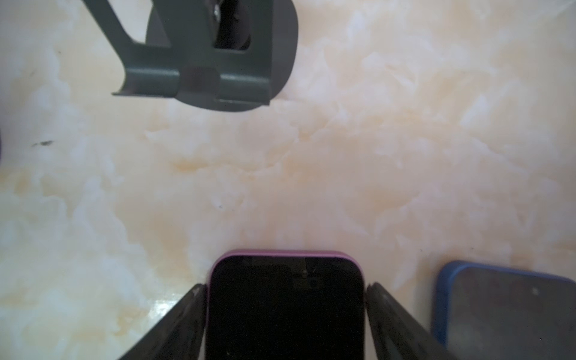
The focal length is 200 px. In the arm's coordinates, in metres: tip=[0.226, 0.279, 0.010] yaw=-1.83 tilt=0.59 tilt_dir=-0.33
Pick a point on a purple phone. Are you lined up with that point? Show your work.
Purple phone: at (286, 299)
Spot straight below the gripper: (287, 296)
Gap right in the image ~ -0.001 m
Gap up in the image ~ 0.000 m
Image right, in the arm's axes = (cos(yaw), sin(yaw)) = (cos(-1.83), sin(-1.83)) = (-0.256, -0.967)
Image up, in the arm's axes = (-sin(yaw), cos(yaw)) = (0.967, -0.256)
Move = gap right * image right + gap up * image up = -0.001 * (-0.256, -0.967) + 0.000 * (0.967, -0.256) = (0.000, 0.001) m
New position = tip + move = (0.226, 0.279) + (0.000, 0.001) = (0.226, 0.280) m
Length of the move = sqrt(0.000**2 + 0.001**2) = 0.001 m
Lined up (within 0.02 m)? 0.001 < 0.02, so yes
